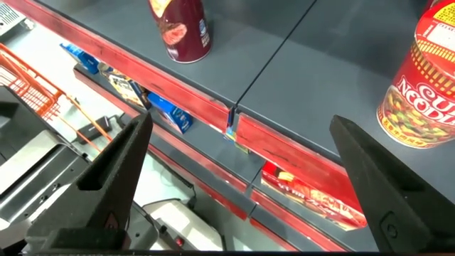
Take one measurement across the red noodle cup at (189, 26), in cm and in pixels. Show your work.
Physical size ≈ 5.8 cm
Edges: (161, 33), (206, 23)
Size in pixels = √((206 - 161)² + (33 - 23)²) = 46 px
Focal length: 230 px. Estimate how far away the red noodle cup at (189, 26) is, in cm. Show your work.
Distance from the camera = focal length · physical size / size in pixels = 230 · 5.8 / 46 = 29.0 cm
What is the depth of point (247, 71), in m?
0.311
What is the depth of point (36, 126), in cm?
42.7
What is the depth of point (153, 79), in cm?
34.7
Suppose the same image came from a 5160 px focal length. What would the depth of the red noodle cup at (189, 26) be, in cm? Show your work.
Distance from the camera = focal length · physical size / size in pixels = 5160 · 5.8 / 46 = 650.6 cm
